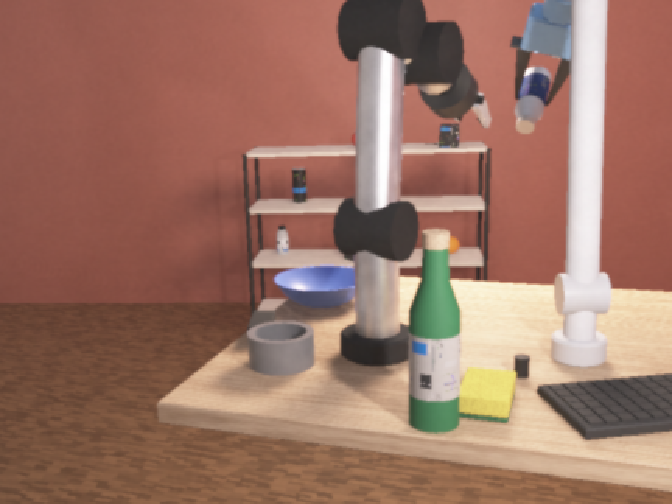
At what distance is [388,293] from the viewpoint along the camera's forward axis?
3.629ft

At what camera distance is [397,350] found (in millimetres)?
1105

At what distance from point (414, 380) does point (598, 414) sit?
0.21 metres

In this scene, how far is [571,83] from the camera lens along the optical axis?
1.06 meters

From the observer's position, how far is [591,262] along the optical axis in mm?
1072

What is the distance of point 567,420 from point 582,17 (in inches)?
20.22

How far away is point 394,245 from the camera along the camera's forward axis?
42.00 inches

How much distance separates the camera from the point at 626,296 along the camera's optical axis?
140.3 cm

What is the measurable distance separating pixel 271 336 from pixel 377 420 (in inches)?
10.68

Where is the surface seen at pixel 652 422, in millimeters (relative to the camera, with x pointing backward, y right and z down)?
(-891, 356, 192)

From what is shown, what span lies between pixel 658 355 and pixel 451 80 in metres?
0.48

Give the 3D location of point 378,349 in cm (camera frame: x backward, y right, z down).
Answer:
(-109.8, 6.0, 13.7)

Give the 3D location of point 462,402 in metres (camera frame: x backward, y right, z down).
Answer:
(-0.935, 0.151, 0.179)

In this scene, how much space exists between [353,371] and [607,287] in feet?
1.18

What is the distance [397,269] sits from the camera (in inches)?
43.81

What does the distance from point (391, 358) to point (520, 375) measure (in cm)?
17.6

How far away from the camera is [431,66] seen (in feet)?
3.50

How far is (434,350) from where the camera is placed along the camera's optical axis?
87.9 cm
